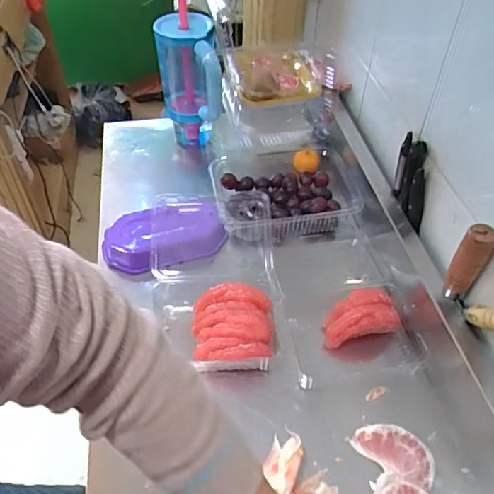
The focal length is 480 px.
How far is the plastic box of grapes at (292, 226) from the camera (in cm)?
81.3
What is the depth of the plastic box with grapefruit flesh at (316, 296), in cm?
66.7
